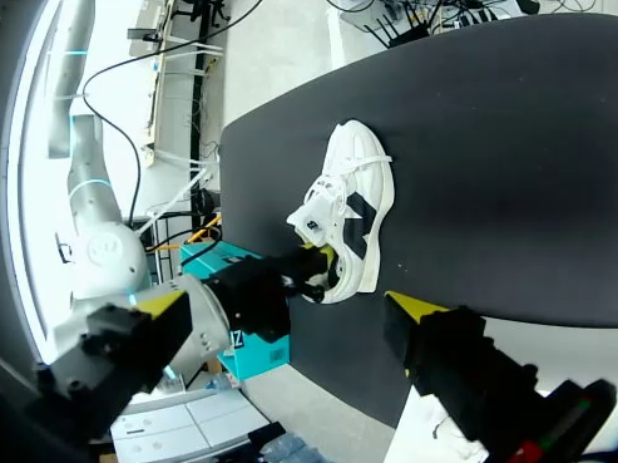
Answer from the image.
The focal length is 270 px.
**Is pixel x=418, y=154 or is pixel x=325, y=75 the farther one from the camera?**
pixel x=325, y=75

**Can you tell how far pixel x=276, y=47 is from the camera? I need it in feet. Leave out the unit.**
6

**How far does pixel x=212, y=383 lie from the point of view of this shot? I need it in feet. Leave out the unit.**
9

